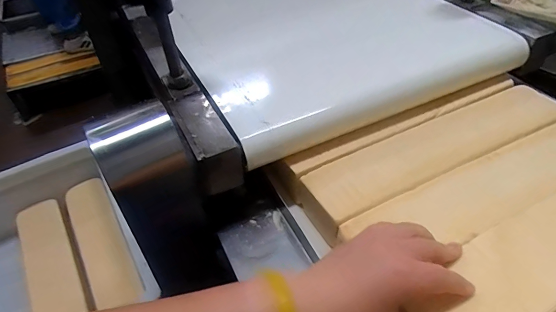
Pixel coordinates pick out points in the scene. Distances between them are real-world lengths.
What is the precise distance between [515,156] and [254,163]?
11.67 inches

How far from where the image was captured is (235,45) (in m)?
1.03

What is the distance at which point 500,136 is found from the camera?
0.47 m

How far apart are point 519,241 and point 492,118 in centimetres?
18.3

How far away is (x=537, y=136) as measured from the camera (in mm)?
461

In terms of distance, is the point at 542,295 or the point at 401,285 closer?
the point at 401,285

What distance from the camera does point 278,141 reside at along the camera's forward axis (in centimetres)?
43.6

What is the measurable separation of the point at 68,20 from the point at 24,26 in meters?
0.37

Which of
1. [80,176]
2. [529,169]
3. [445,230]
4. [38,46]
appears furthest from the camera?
[38,46]

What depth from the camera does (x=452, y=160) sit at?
17.38 inches

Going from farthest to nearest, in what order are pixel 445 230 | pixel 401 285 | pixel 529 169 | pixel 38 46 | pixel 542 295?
pixel 38 46 → pixel 529 169 → pixel 445 230 → pixel 542 295 → pixel 401 285

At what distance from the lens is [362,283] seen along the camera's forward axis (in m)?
0.29

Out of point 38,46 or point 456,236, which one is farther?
point 38,46

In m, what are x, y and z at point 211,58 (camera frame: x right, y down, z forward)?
(-0.184, -0.269, 1.044)

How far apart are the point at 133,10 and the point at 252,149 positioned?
0.41 m

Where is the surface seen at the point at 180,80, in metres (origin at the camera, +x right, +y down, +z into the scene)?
(-0.123, -0.094, 0.477)

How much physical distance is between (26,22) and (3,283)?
1.83 m

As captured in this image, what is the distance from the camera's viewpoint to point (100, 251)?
2.457 feet

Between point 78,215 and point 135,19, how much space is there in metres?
0.38

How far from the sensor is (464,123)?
485mm

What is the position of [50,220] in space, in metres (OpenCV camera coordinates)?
(-0.451, 0.129, 0.743)

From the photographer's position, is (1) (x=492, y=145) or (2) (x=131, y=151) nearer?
(2) (x=131, y=151)

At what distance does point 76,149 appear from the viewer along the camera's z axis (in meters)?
0.72
